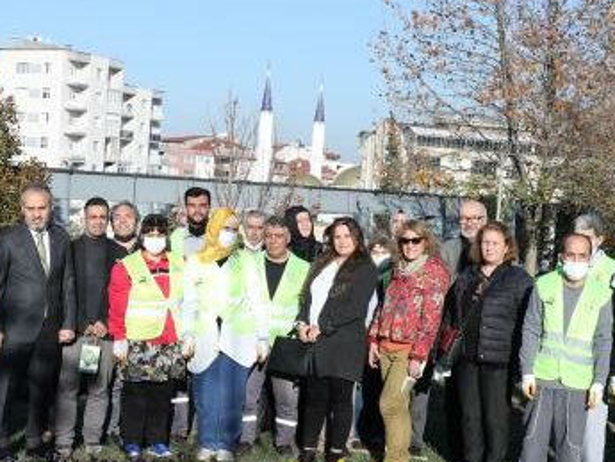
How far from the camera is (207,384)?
981 centimetres

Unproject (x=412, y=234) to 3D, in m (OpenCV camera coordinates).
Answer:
(0.81, 0.03, 9.77)

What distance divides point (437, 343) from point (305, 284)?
1135 mm

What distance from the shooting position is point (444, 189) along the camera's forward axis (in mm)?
32060

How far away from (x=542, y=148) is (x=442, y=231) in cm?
1489

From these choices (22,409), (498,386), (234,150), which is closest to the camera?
(498,386)

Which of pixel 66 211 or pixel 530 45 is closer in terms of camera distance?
pixel 530 45

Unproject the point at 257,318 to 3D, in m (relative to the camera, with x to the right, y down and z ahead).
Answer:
(-0.39, 0.68, 9.76)

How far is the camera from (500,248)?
31.6 ft

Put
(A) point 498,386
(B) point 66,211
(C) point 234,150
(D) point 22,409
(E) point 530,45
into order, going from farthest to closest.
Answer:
(B) point 66,211
(C) point 234,150
(E) point 530,45
(D) point 22,409
(A) point 498,386

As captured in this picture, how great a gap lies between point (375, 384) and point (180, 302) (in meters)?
1.87

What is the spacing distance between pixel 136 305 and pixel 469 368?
260cm

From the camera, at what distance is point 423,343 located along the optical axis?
960 cm

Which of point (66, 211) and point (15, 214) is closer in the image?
point (15, 214)

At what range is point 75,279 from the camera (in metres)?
9.71

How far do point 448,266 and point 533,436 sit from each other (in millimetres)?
1873

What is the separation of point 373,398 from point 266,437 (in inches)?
39.6

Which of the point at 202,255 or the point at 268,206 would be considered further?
the point at 268,206

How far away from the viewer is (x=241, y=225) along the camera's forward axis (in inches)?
412

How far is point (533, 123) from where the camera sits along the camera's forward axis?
2790 centimetres

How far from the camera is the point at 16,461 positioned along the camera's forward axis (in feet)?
28.2

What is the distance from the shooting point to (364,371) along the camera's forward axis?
1045 centimetres

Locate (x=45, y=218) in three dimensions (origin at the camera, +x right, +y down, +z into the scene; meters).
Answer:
(-1.98, -0.09, 9.56)
